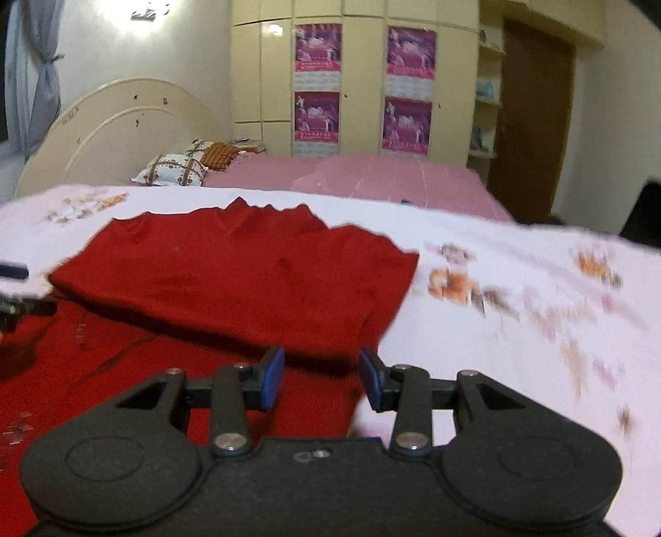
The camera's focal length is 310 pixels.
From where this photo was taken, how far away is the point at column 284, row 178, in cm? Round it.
161 centimetres
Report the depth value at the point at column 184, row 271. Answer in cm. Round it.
30 centimetres
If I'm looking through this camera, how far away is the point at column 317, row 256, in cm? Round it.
32 centimetres
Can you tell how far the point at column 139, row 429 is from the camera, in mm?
55 millimetres
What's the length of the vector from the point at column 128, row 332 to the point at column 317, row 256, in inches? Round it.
8 inches
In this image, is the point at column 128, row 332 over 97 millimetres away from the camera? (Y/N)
Y
